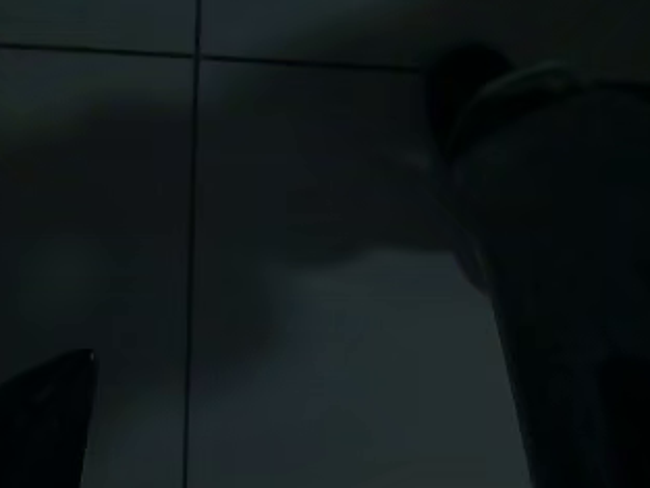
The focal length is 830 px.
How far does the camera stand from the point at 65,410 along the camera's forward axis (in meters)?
0.10

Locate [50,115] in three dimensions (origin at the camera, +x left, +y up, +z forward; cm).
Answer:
(18.0, 8.4, 54.1)

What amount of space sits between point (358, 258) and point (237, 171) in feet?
0.33

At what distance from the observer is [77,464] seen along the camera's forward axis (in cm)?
10.2

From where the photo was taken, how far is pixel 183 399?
1.948 ft

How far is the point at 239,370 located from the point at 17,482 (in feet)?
1.68

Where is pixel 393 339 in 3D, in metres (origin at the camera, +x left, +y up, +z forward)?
(-0.047, -0.067, 0.580)

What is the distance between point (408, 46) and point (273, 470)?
0.32 metres

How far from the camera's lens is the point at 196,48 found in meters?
0.53

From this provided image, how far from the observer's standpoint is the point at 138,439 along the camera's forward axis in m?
0.60

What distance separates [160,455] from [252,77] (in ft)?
0.93

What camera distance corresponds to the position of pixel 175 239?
0.56 metres

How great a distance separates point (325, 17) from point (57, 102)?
0.18 m

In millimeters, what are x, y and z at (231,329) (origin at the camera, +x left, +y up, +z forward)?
(65, -60, 579)

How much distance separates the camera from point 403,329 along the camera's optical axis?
22.72 inches

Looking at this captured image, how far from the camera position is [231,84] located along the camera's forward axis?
1.756 feet

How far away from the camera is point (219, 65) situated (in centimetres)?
53.3

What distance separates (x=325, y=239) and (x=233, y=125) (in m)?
0.10
